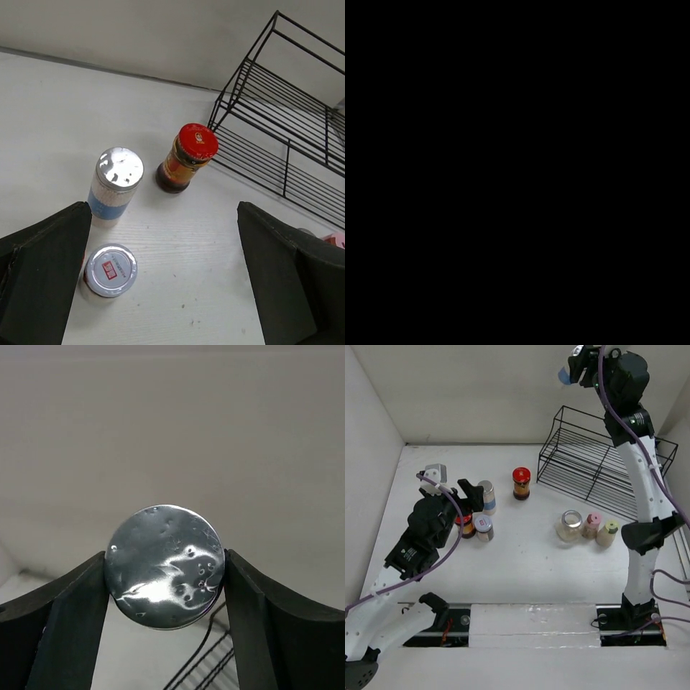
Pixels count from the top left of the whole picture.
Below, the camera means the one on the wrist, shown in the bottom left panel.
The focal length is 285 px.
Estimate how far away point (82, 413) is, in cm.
44.7
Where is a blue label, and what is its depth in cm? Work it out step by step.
Location: (163, 567)
Edges: (164, 504), (164, 629)
Apparent size = 629 - 504 = 125 px
True size: about 5.7 cm
Distance = focal length * true size / apparent size = 285 * 5.7 / 125 = 13.0 cm
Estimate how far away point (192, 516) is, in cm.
13.8
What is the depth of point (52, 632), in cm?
8.0
